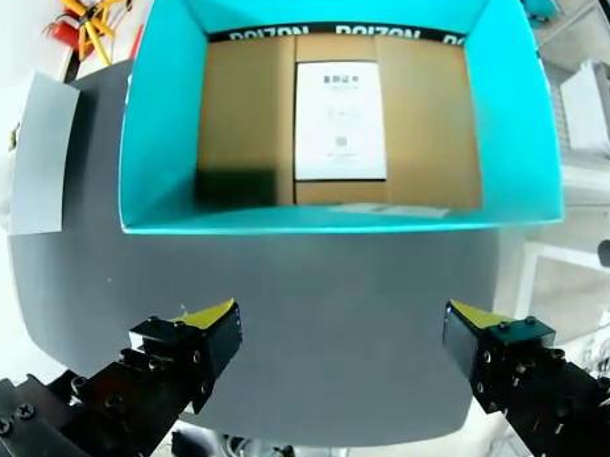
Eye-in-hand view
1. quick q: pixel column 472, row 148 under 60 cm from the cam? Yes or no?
Yes
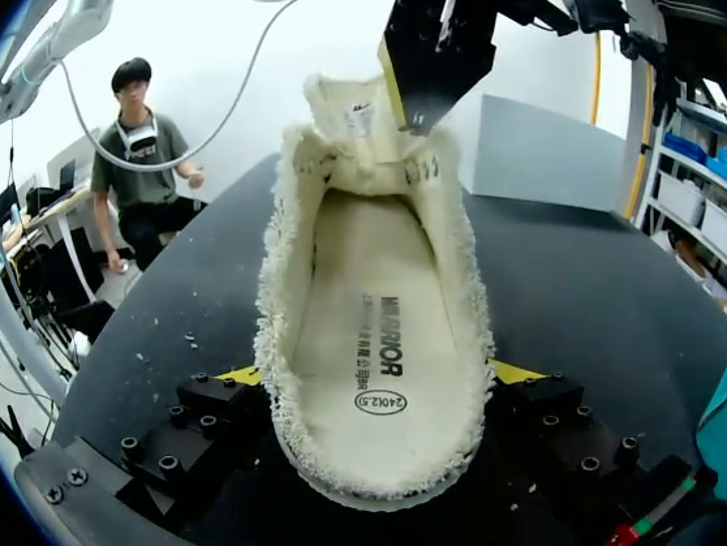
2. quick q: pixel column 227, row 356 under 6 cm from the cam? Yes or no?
No
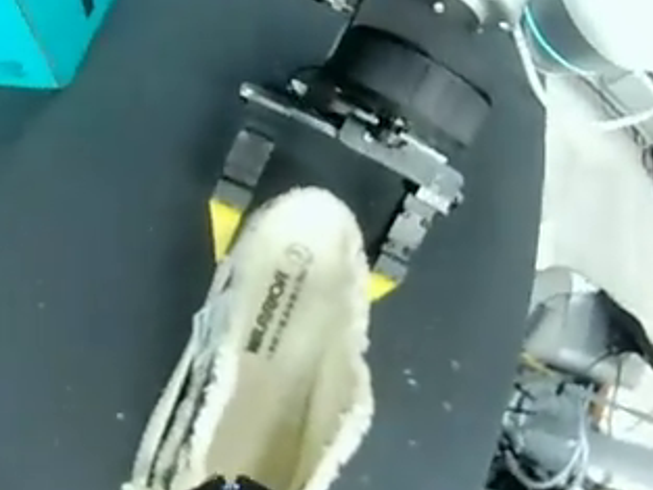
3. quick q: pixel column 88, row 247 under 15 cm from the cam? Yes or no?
No
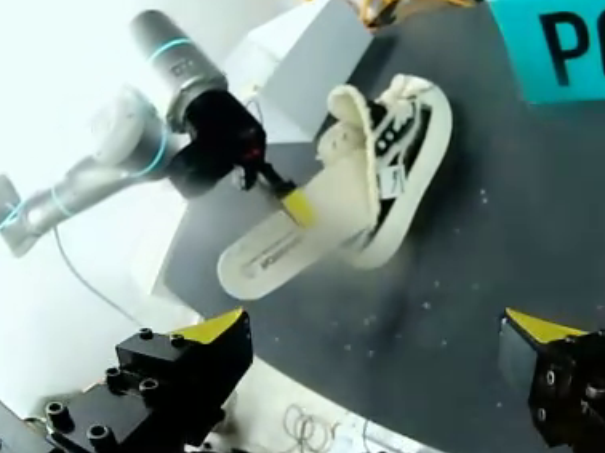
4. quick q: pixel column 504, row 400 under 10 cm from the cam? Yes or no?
No
